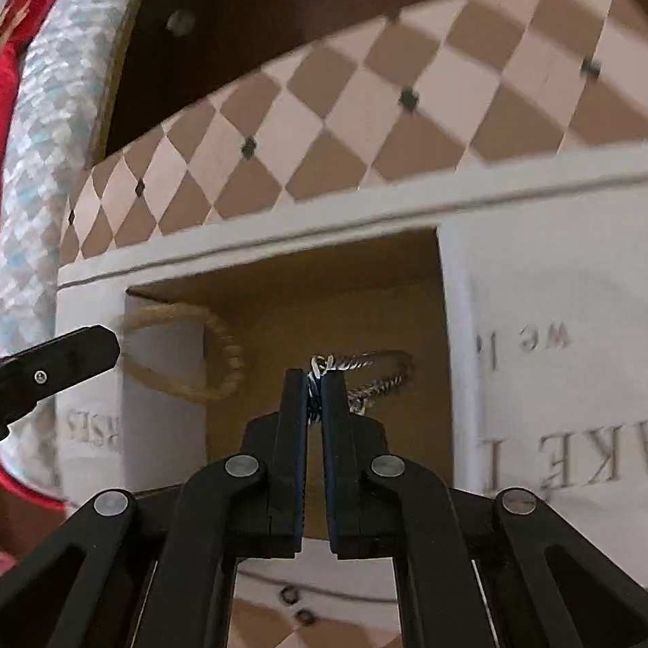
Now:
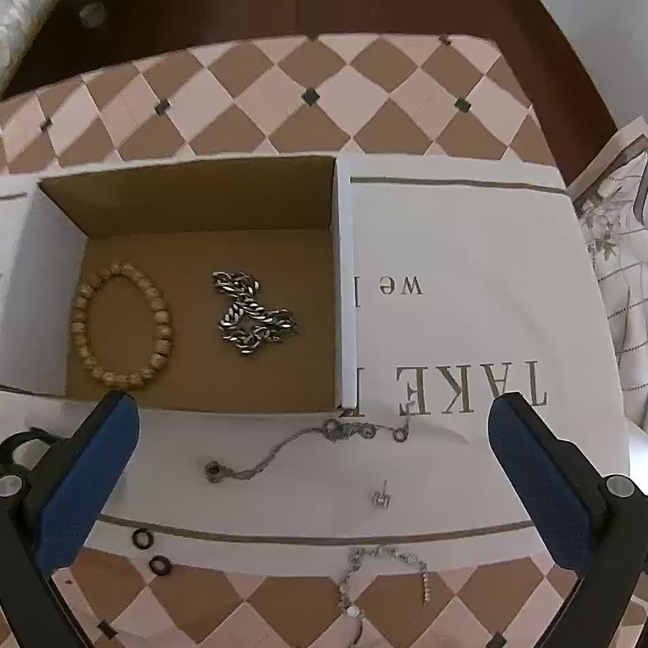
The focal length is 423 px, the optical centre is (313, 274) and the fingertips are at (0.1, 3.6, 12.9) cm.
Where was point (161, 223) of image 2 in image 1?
[268, 297]
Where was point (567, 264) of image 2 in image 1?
out of view
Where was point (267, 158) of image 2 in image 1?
[360, 236]
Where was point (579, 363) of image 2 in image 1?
out of view
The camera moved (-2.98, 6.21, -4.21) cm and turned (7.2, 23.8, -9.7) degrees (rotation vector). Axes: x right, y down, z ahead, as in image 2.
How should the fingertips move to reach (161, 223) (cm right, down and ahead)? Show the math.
In image 1: (268, 297)
Lens distortion: small
With the camera's turn undone = (268, 297) rotated by (-7.2, -23.8, 9.7) degrees = (59, 333)
Disparity in y = 333 - 223 = 110 px
Pixels from centre = 333 - 274 = 59 px
Depth = (focal length * move down - pixels from centre * move ahead) / disparity = (423 * 6.21 - 59 * (-4.21)) / 110 = (2626.83 - (-248.39)) / 110 = 2875.22 / 110 = 26.1 cm
Right of the camera ≈ -9.9 cm
Down from the camera ≈ -3.3 cm
Offset = (right, down, depth) - fingertips = (-9.9, -3.3, 26.1) - (0.1, 3.6, 12.9) = (-10.0, -6.9, 13.2) cm
Between the fingers? no
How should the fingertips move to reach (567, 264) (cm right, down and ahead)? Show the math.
In image 1: out of view, so can't triangulate
Depth ≈ 25.6 cm
Right of the camera ≈ 17.7 cm
Down from the camera ≈ -0.7 cm
Offset = (right, down, depth) - fingertips = (17.7, -0.7, 25.6) - (0.1, 3.6, 12.9) = (17.6, -4.3, 12.7) cm
Between the fingers? no
